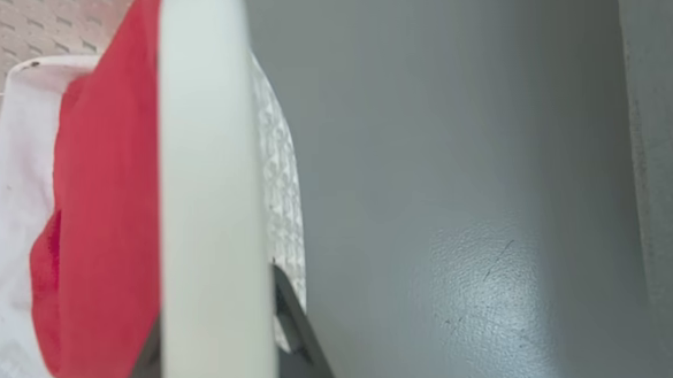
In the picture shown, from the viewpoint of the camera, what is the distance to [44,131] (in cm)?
15.7

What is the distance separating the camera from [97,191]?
0.378 ft

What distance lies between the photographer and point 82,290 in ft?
0.384

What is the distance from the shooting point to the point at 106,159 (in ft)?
0.376
